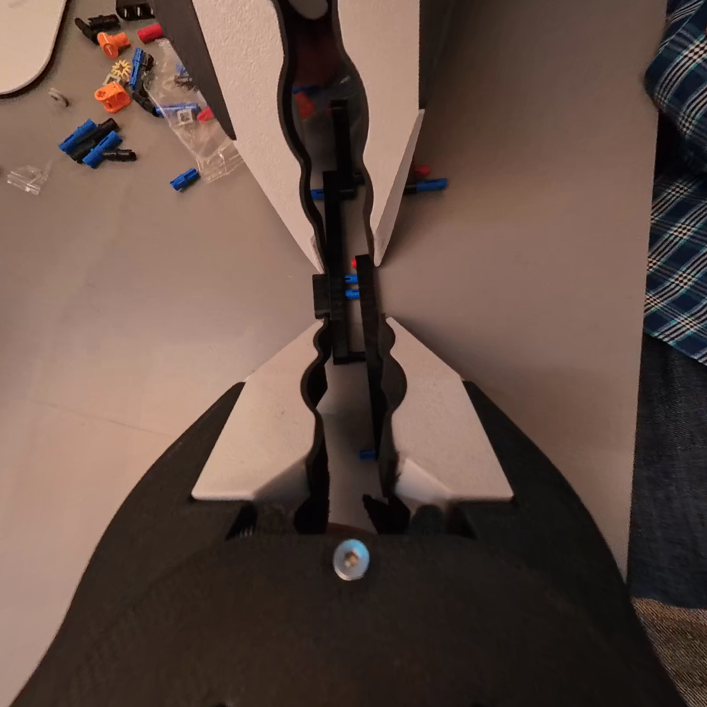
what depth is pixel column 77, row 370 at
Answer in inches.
6.1
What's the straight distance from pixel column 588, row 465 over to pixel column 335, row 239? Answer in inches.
6.6
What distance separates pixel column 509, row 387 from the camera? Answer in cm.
14.9
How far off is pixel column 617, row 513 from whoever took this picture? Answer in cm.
14.0
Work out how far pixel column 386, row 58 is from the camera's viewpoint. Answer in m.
0.096
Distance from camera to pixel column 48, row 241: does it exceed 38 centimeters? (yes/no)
No
